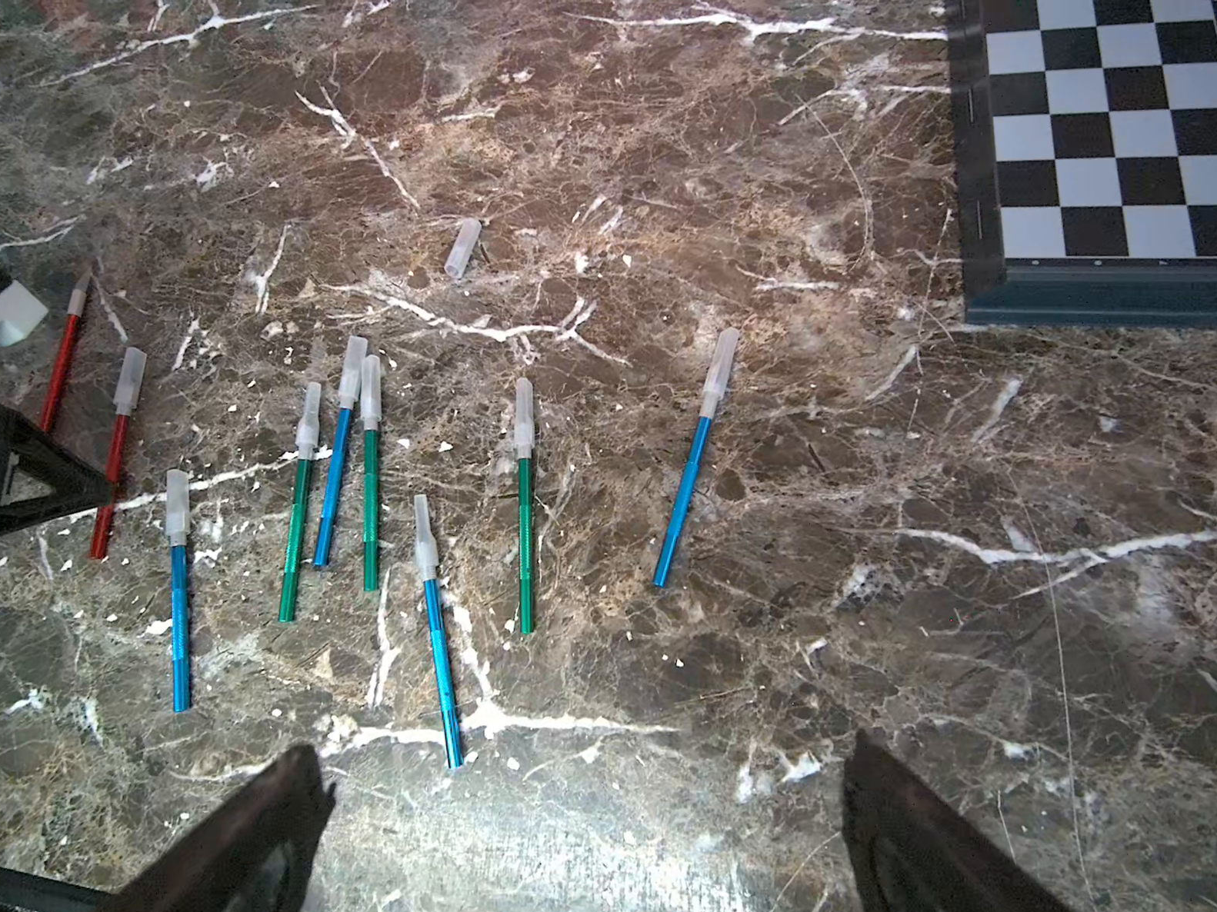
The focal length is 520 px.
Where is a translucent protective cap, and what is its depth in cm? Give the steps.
Position in the image: (716, 382)
Opposite edges: (708, 416), (730, 327)
Apparent size = sqrt((730 - 708)^2 + (416 - 327)^2) = 92 px
Actual size ≈ 5.3 cm
Distance from the camera = focal length * actual size / apparent size = 520 * 5.3 / 92 = 30.0 cm
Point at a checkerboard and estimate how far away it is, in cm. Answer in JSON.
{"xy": [1126, 178], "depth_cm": 26.4}
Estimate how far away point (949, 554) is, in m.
0.27
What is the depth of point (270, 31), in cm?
45.2
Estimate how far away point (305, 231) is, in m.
0.39
